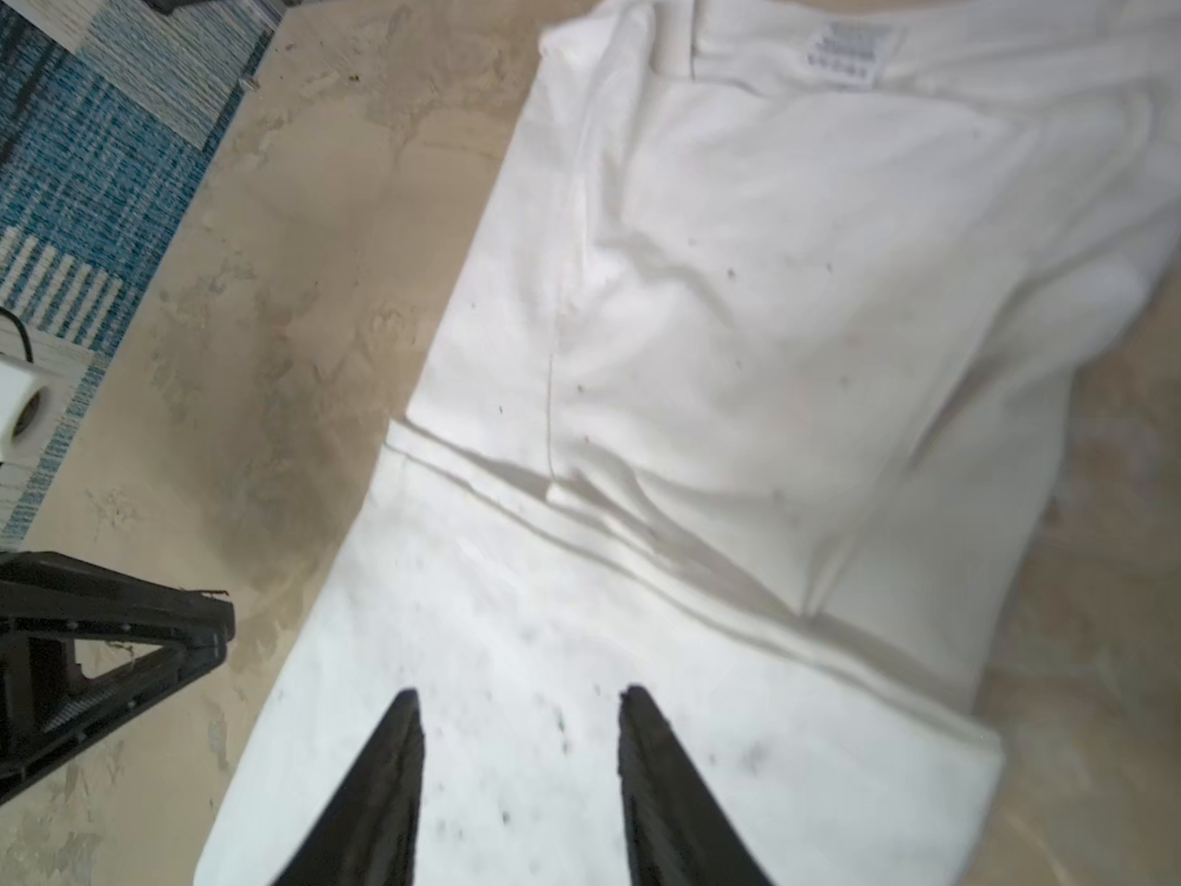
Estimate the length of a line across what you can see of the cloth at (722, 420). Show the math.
Actual span ≈ 23.2 cm
Opposite edges: (448, 306), (1023, 547)
Span in pixels = √((1023 - 448)² + (547 - 306)²) = 623 px
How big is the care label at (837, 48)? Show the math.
Actual span ≈ 3.1 cm
Opposite edges: (809, 42), (888, 60)
Span in pixels = √((888 - 809)² + (60 - 42)²) = 81 px
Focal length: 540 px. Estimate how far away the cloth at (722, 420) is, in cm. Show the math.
Distance from the camera = focal length · actual span / span in pixels = 540 · 23.2 / 623 = 20.1 cm
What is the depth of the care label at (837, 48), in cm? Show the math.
Distance from the camera = focal length · actual span / span in pixels = 540 · 3.1 / 81 = 20.7 cm
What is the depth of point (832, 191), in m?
0.199
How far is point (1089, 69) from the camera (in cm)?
17.0
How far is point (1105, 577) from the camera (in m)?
0.137
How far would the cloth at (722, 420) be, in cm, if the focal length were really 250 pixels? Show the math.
Distance from the camera = focal length · actual span / span in pixels = 250 · 23.2 / 623 = 9.3 cm
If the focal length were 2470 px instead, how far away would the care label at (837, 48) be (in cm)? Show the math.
Distance from the camera = focal length · actual span / span in pixels = 2470 · 3.1 / 81 = 94.5 cm
